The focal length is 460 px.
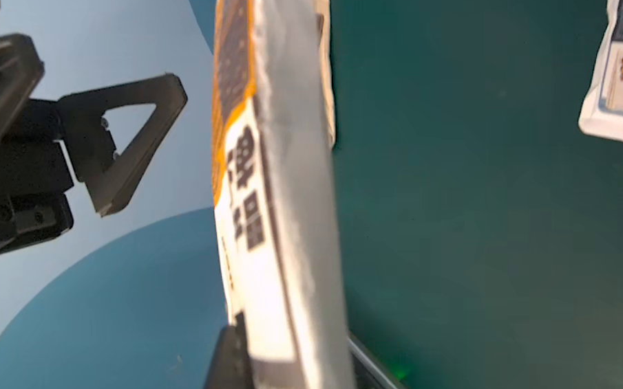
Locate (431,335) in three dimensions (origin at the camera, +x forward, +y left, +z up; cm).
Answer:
(44.3, -9.7, -10.5)

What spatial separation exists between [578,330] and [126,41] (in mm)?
554

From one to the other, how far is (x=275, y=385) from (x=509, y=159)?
0.34 meters

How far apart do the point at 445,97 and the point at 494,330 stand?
6.81 inches

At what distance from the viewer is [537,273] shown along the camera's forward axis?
0.36 m

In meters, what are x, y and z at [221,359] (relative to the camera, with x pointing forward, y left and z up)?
(0.087, 0.017, -0.026)

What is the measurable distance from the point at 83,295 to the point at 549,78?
0.62 meters

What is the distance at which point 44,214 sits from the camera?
0.21 meters

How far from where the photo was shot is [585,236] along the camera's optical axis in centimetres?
33.2

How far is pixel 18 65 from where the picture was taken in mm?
125

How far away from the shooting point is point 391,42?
47.9cm

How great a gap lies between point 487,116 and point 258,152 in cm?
35.7

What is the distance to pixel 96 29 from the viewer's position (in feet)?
1.84

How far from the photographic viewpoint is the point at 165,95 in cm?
21.9

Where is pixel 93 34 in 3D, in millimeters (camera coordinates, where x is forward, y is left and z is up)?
(561, 292, 199)

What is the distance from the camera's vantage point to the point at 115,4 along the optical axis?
563mm

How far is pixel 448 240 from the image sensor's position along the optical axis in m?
0.42
